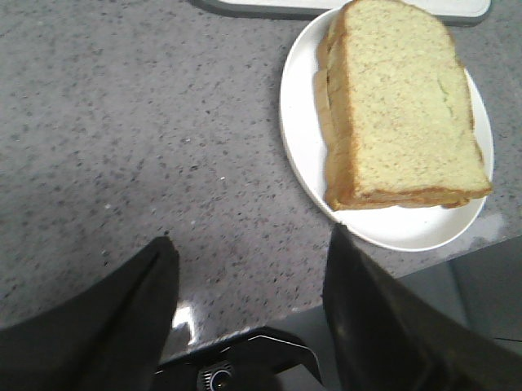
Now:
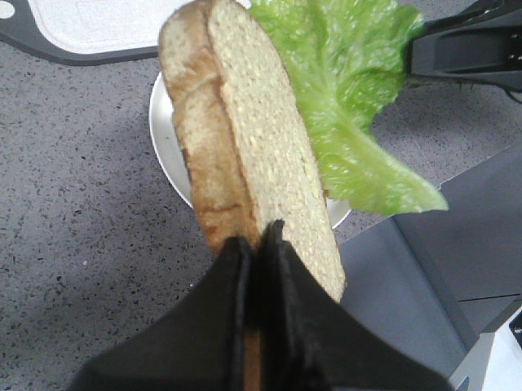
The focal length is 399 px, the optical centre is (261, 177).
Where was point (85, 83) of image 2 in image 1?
[221, 34]
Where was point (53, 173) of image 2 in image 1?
[177, 121]
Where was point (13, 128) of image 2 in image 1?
[148, 66]
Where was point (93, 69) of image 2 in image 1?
[230, 21]
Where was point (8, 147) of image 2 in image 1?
[140, 85]
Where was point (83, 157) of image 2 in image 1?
[208, 112]
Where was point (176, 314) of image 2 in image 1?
on the gripper
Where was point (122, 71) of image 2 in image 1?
[258, 28]
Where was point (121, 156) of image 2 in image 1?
[244, 118]
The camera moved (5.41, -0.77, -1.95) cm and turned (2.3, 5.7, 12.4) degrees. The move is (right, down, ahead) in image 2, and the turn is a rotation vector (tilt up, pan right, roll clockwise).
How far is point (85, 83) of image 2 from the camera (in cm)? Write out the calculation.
Same point in image 1: (221, 34)
Lens distortion: small
Without the rotation = (221, 34) rotated by (-2.3, -5.7, -12.4) degrees = (153, 65)
Shift in x = 153 − 85 = 68 px
Pixels from centre = 153 − 261 = -108 px
Depth = (focal length × move right − pixels from centre × move ahead) ÷ shift = (399 × 5.41 − (-108) × (-1.95)) ÷ 68 = (2158.59 − 210.6) ÷ 68 = 1947.99 ÷ 68 = 28.6 cm
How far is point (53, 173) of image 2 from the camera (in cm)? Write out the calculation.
Same point in image 1: (177, 121)
Lens distortion: small
Without the rotation = (177, 121) rotated by (-2.3, -5.7, -12.4) degrees = (127, 160)
Shift in x = 127 − 53 = 74 px
Pixels from centre = 127 − 261 = -134 px
Depth = (focal length × move right − pixels from centre × move ahead) ÷ shift = (399 × 5.41 − (-134) × (-1.95)) ÷ 74 = (2158.59 − 261.3) ÷ 74 = 1897.29 ÷ 74 = 25.6 cm
